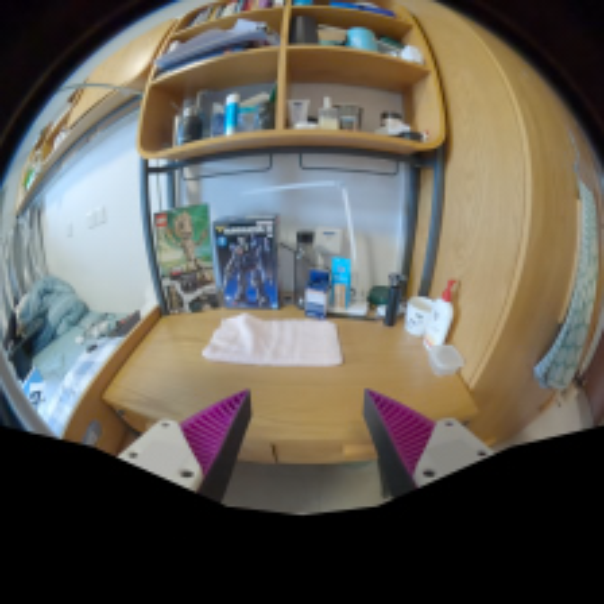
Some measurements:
longest dimension the white towel at (x=273, y=341)
[metres] Leave out the unit. 0.346
Which is the closer of the two, the wooden desk at (x=257, y=405) or the towel stand boxes at (x=244, y=260)? wooden desk
Pick the nearer of the blue bottle at (x=341, y=281) and the white towel at (x=273, y=341). white towel
the depth at the white box at (x=430, y=322) (metres)? Leave out the unit. 0.576
